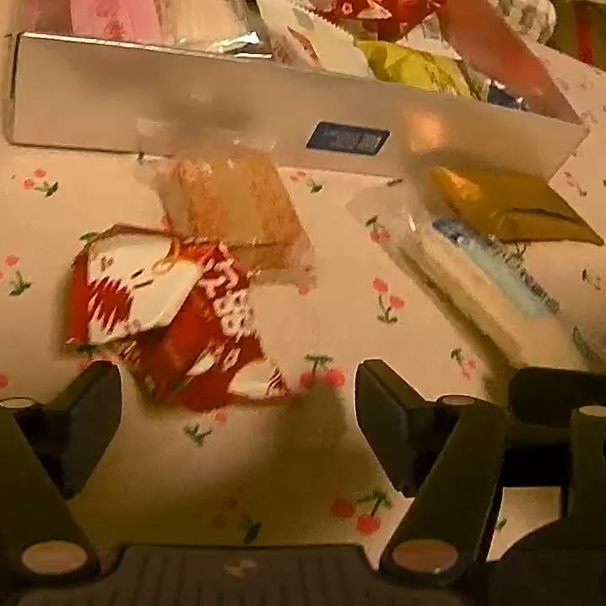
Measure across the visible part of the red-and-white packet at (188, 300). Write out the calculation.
Physical span ≈ 4.3 cm
Opposite edges: (168, 401), (201, 240)
Span in pixels = √((201 − 168)² + (401 − 240)²) = 164 px
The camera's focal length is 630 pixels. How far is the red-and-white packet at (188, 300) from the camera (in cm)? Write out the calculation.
Depth = focal length × physical span ÷ span in pixels = 630 × 4.3 ÷ 164 = 16.5 cm
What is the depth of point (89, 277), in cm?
15.6
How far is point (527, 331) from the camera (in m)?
0.194
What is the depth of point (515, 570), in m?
0.054
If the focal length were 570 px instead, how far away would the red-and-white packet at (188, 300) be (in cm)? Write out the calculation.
Depth = focal length × physical span ÷ span in pixels = 570 × 4.3 ÷ 164 = 14.9 cm
